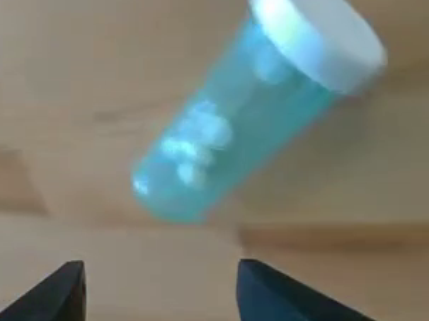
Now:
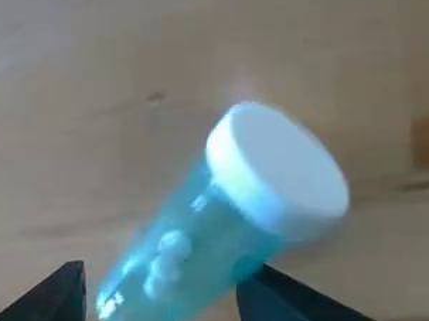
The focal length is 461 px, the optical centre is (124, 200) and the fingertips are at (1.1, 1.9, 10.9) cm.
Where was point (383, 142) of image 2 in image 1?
out of view
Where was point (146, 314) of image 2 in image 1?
[180, 196]
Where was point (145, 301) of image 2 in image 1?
[179, 186]
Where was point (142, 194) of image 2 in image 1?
[189, 74]
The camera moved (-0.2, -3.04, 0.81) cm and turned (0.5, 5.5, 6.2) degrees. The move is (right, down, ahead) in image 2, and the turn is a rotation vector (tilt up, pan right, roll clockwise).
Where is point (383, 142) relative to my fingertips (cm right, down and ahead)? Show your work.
Same point in image 1: out of view, so can't triangulate
Estimated depth ≈ 8.8 cm
Right of the camera = (x − centre x) × depth ÷ focal length = (383 − 124) × 8.8 ÷ 461 = 4.9 cm
Down from the camera = (y − centre y) × depth ÷ focal length = (142 − 200) × 8.8 ÷ 461 = -1.1 cm
From the fingertips = (right, down, depth) − fingertips = (4.9, -1.1, 8.8) − (1.1, 1.9, 10.9) = (3.8, -3.0, -2.1) cm
If I closed now, would that point be between the fingertips? no
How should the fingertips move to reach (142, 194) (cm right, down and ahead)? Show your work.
Same point in image 1: (189, 74)
Lens distortion: small
Without the rotation = (189, 74) rotated by (-0.5, -5.5, -6.2) degrees = (131, 75)
Parallax in y = 75 − 194 = -119 px
Pixels from centre = 75 − 200 = -125 px
Depth = (focal length × move down − pixels from centre × move ahead) ÷ parallax = (461 × (-3.04) − (-125) × 0.81) ÷ (-119) = (-1401.44 − (-101.25)) ÷ (-119) = -1300.19 ÷ (-119) = 10.9 cm
Right of the camera = (x − centre x) × depth ÷ focal length = (142 − 124) × 10.9 ÷ 461 = 0.4 cm
Down from the camera = (y − centre y) × depth ÷ focal length = (194 − 200) × 10.9 ÷ 461 = -0.1 cm
From the fingertips = (right, down, depth) − fingertips = (0.4, -0.1, 10.9) − (1.1, 1.9, 10.9) = (-0.7, -2.0, 0.0) cm
If I closed now, would that point be between the fingertips? no
